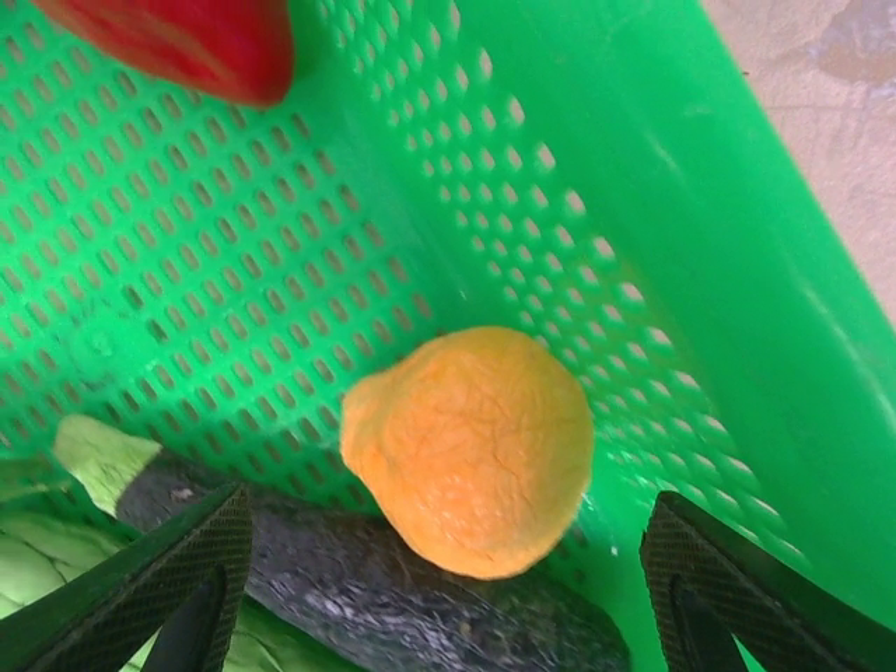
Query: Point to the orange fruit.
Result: 469,448
